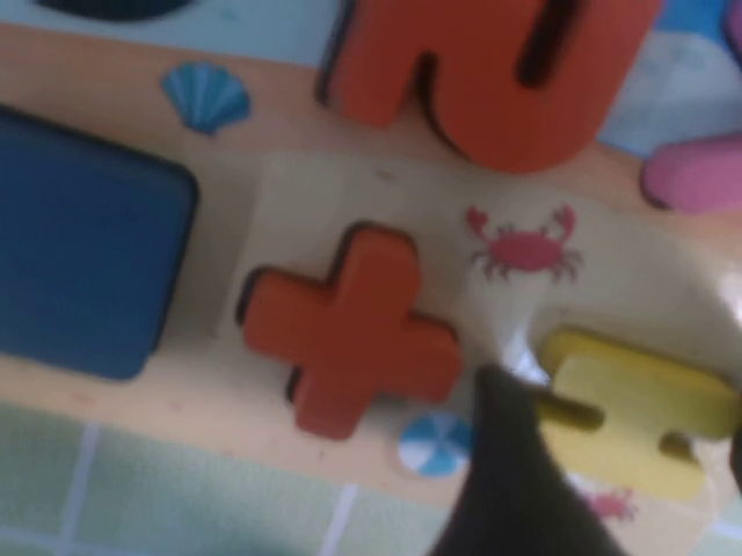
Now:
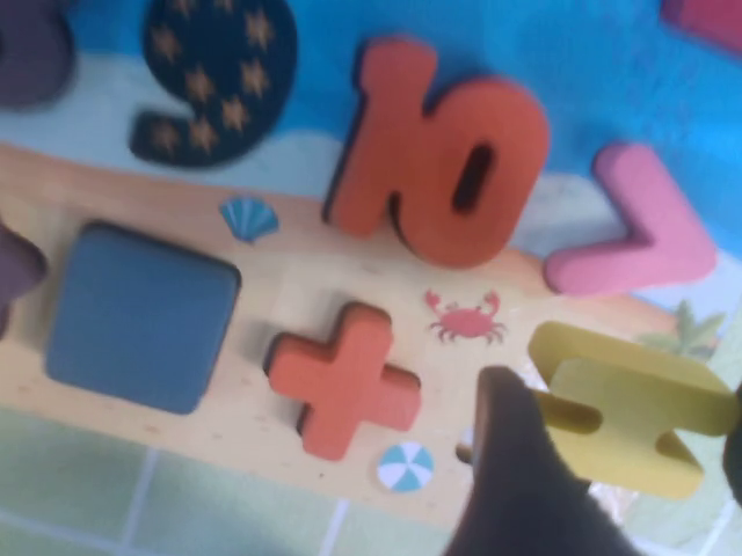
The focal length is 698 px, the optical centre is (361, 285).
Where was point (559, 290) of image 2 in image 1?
[662, 203]
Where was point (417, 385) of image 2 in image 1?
[453, 339]
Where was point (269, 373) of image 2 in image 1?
[243, 324]
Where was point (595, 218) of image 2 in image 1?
[724, 96]
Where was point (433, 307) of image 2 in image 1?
[477, 230]
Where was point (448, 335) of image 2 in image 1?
[498, 269]
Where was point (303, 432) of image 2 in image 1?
[294, 402]
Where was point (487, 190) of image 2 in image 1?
[571, 48]
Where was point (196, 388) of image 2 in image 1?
[141, 346]
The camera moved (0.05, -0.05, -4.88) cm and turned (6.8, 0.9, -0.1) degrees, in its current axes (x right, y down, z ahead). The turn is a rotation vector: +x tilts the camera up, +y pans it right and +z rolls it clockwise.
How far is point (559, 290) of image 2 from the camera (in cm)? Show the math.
Same point in image 1: (662, 203)
Lens distortion: small
Without the rotation = (662, 203) rotated by (-6.8, -0.9, 0.1) degrees = (647, 287)
Shift in x = 647 - 559 = 88 px
Pixels from centre = 647 - 361 = 286 px
Depth = (focal length * move right - pixels from centre * move ahead) / shift = (698 * 0.05 - 286 * (-4.88)) / 88 = (34.9 - (-1395.68)) / 88 = 1430.58 / 88 = 16.3 cm
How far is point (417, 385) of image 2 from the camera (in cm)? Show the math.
Same point in image 1: (453, 339)
Lens distortion: small
Without the rotation = (453, 339) rotated by (-6.8, -0.9, 0.1) degrees = (443, 423)
Shift in y = 423 - 385 = 38 px
Pixels from centre = 423 - 285 = 138 px
Depth = (focal length * move down - pixels from centre * move ahead) / shift = (698 * (-0.05) - 138 * (-4.88)) / 38 = (-34.9 - (-673.44)) / 38 = 638.54 / 38 = 16.8 cm
